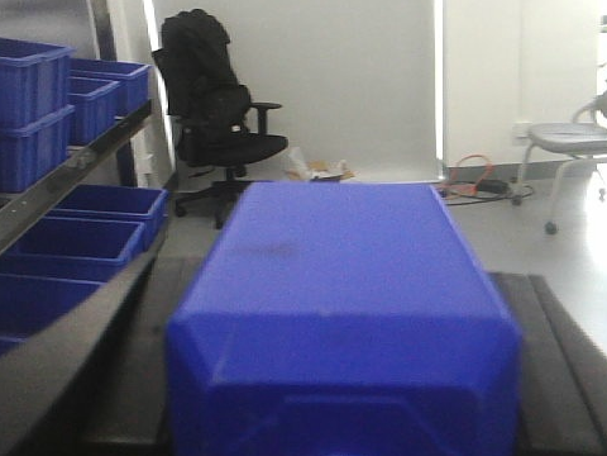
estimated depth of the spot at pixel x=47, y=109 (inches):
58.4
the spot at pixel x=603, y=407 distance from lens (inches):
3.0
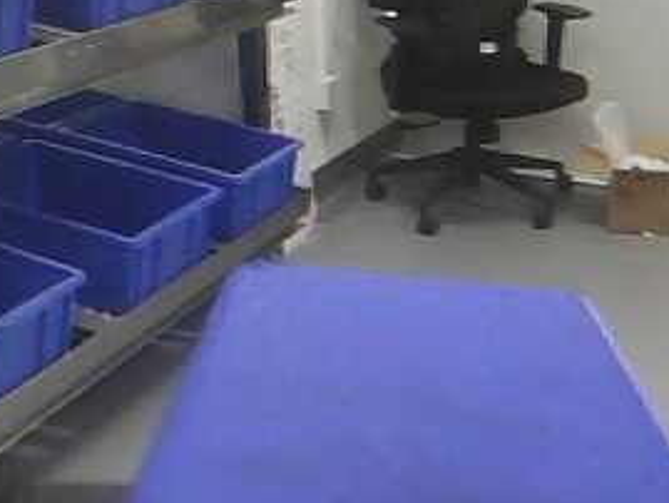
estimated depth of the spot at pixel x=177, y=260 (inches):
94.8
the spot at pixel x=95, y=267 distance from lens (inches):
87.7
